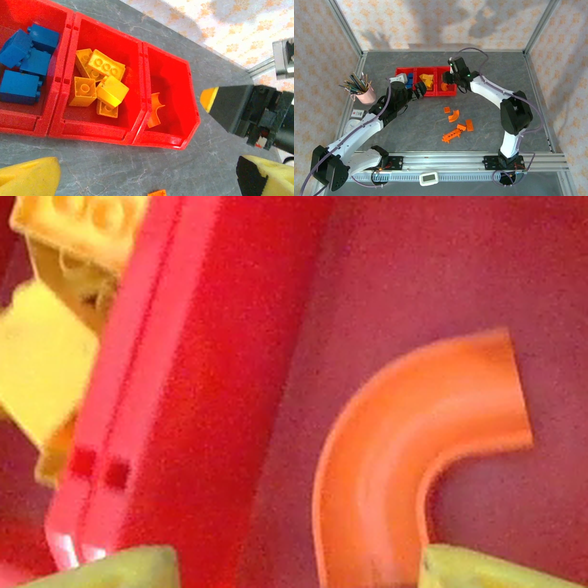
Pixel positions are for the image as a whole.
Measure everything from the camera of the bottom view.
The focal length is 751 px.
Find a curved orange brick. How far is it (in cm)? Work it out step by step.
Pixel: (414, 451)
Opposite edges: (317, 567), (511, 339)
Size in the image = √((511 − 317)² + (567 − 339)²) = 299 px
True size ≈ 8.5 cm
Depth = focal length × true size / size in the image = 751 × 8.5 / 299 = 21.3 cm
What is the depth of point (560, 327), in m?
0.223
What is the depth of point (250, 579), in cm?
22.6
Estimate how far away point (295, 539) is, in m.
0.226
